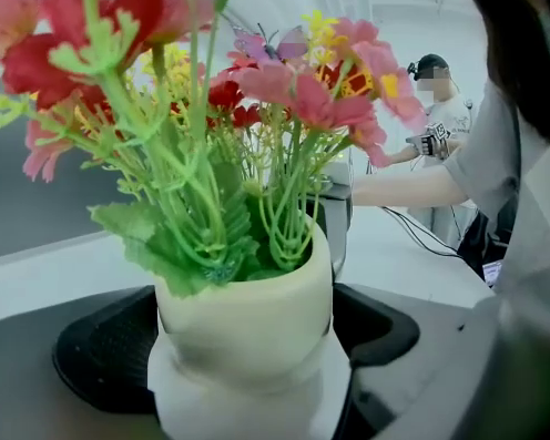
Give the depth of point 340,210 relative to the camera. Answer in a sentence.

Point 340,210 appears at a camera distance of 15.7 cm.

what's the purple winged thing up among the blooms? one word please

butterfly

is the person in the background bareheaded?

no, they're not

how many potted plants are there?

just one

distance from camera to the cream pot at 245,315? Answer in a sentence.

The camera sees the cream pot at 245,315 at a depth of 5.5 cm.

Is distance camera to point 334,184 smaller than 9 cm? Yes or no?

No

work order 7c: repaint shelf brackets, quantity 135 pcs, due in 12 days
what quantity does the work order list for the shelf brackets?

135 pcs

